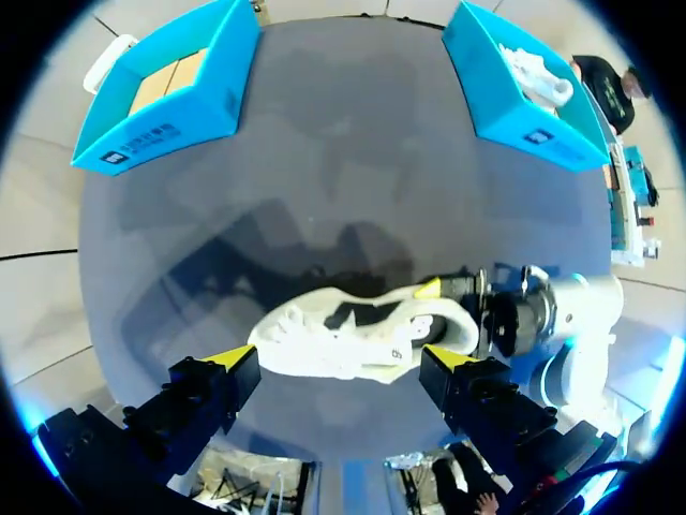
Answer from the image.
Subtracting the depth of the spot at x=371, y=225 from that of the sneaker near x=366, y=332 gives -7.6 cm.
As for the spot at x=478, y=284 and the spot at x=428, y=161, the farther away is the spot at x=428, y=161.
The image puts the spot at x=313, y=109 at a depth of 29.6 cm.
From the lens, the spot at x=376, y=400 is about 33.4 cm away.
